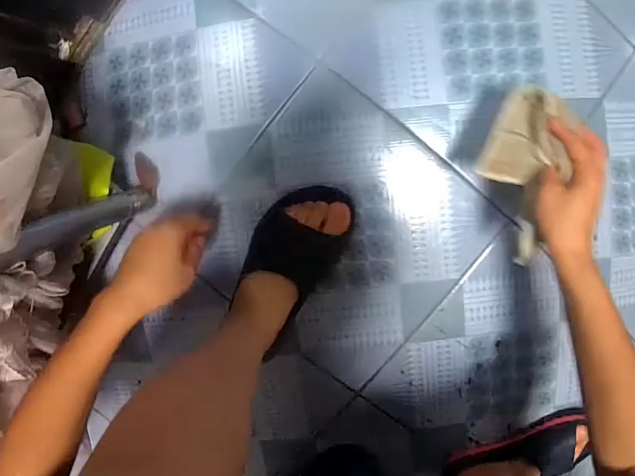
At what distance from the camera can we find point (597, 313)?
34.0cm

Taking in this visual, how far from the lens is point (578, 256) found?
364 millimetres

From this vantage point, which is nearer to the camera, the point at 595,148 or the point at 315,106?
the point at 595,148

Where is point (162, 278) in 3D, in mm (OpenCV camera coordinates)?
(-141, 36, 415)

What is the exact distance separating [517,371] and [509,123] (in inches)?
13.91

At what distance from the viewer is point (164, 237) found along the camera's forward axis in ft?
1.415

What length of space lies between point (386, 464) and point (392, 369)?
15.3cm

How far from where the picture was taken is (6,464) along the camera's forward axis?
0.972 feet

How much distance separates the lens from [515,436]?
608 mm

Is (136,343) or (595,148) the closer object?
(595,148)

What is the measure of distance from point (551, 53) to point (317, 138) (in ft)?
1.051

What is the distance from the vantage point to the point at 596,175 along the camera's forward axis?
386 mm

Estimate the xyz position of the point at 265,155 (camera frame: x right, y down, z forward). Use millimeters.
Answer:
(-64, -101, 576)

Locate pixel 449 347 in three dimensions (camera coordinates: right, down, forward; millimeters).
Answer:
(175, 146, 603)

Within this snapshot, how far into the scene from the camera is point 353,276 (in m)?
0.589

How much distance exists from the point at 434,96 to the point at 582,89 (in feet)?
0.660

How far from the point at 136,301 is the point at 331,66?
354 mm

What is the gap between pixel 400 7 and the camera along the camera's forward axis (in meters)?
0.531

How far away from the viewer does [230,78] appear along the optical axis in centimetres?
56.6

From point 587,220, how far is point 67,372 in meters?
0.473
